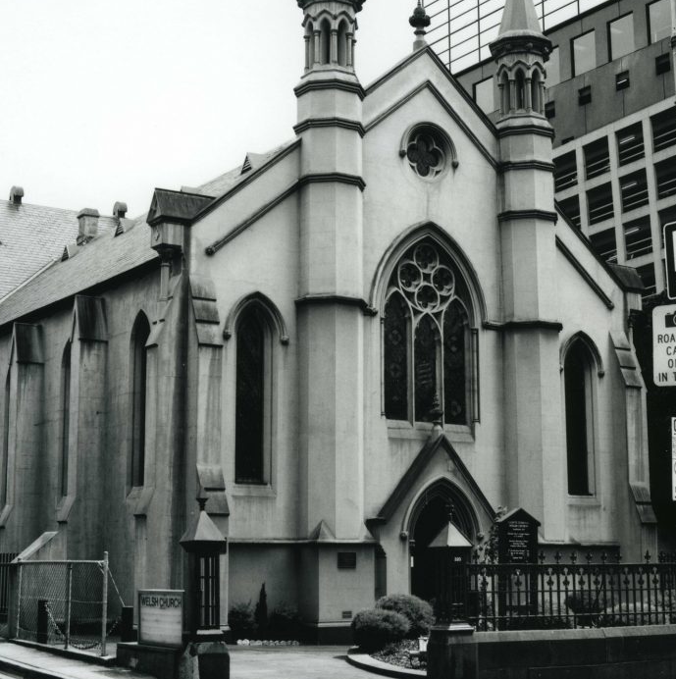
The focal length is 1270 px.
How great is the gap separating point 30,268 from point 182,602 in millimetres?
28847

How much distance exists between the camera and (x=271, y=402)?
28.7 meters

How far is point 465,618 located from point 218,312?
10140 mm

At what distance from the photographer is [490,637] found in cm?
2035

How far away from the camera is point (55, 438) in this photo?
3375 centimetres

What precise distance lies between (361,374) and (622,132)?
101 feet

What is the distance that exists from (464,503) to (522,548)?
14.3 feet

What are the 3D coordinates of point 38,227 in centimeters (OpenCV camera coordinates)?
(-1128, -424, 4799)

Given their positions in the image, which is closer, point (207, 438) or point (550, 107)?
point (207, 438)

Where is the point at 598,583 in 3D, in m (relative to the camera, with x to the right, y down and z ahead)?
(4.55, 4.27, 22.32)

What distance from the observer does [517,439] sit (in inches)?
1238

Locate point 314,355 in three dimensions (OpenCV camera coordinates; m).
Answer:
(-0.53, 0.36, 28.71)

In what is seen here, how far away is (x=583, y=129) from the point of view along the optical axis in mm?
58427

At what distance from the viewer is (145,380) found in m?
30.4

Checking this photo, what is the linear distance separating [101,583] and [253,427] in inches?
210

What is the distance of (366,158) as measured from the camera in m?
30.3

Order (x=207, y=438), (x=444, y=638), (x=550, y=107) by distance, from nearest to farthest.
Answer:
1. (x=444, y=638)
2. (x=207, y=438)
3. (x=550, y=107)

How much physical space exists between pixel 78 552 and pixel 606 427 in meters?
13.7

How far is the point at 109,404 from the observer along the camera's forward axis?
31.5 metres

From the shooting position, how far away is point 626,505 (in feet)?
108

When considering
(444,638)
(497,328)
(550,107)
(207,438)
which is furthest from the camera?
(550,107)

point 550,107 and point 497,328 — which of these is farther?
point 550,107

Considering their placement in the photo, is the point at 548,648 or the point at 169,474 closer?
the point at 548,648
